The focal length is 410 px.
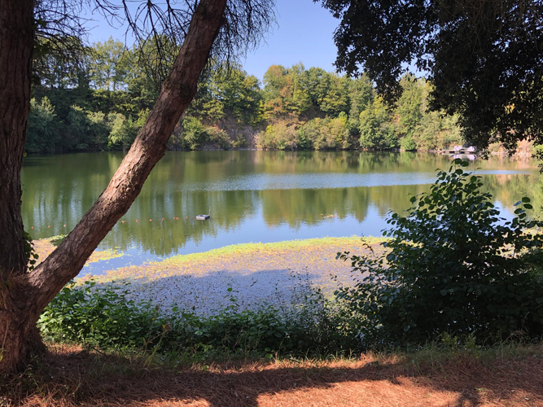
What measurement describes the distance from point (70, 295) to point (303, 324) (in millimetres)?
2587

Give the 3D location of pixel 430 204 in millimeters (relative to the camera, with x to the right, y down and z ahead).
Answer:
(1626, 12, 4268)

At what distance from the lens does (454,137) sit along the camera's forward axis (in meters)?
47.8

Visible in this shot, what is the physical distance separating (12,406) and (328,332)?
9.62 feet

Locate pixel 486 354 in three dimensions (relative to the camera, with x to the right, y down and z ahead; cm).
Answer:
(141, 99, 275)

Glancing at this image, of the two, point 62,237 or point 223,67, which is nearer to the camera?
point 223,67

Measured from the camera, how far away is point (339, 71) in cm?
568

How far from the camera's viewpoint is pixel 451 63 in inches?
177

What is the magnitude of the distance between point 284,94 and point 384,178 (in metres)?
39.7

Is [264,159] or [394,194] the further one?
[264,159]

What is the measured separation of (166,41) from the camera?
9.41 feet

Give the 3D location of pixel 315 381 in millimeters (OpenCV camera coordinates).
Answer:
(263, 1067, 2480)

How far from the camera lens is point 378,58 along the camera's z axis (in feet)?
17.4

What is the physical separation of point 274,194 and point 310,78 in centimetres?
4791

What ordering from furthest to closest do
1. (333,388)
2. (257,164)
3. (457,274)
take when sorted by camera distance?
(257,164)
(457,274)
(333,388)

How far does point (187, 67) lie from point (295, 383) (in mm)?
1862

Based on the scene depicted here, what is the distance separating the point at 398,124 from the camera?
178ft

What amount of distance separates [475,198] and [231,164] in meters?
30.7

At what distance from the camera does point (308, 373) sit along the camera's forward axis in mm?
2585

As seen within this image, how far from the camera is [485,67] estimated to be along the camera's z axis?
4.56 m

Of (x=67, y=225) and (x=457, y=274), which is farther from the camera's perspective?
(x=67, y=225)

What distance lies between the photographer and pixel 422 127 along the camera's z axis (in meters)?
51.0

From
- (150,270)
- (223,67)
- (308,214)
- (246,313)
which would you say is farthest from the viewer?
(308,214)
